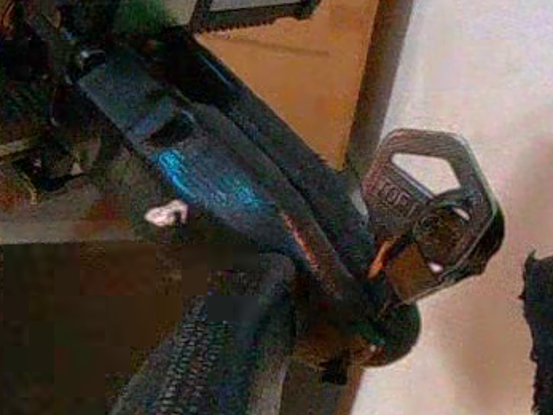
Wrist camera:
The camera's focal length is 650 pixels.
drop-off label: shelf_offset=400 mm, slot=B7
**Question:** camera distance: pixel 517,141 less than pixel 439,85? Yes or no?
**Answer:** yes

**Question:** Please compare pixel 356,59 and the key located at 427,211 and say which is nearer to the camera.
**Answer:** key located at 427,211

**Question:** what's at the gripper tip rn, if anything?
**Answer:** metal keys

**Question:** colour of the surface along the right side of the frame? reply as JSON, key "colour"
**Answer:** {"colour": "white"}

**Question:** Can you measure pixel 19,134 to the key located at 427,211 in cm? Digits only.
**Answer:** 7.8

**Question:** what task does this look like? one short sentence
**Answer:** The robot seems to be picking up or moving some keys.

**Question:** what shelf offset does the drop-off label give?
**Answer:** 400 mm

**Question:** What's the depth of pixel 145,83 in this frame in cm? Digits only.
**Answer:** 11.5

